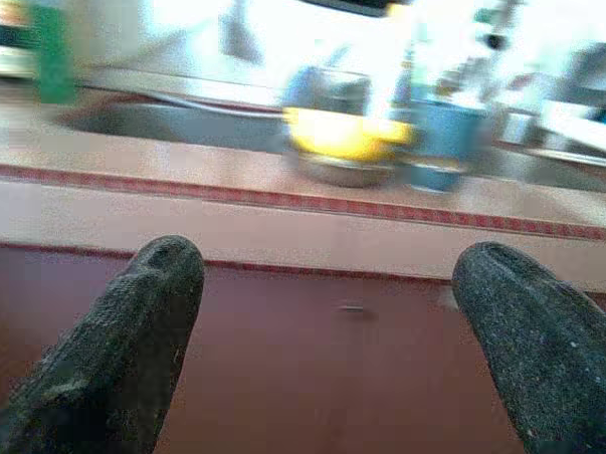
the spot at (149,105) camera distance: 78.3 centimetres.
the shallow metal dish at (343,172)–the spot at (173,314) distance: 36.0 centimetres.
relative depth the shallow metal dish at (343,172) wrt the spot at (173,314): 34.6 centimetres.
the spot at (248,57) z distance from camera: 84.6 centimetres.
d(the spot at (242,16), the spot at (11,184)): 61.2 centimetres.
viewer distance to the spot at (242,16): 81.2 centimetres.
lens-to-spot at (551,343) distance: 6.9 centimetres.
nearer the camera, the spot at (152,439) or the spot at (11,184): The spot at (152,439).
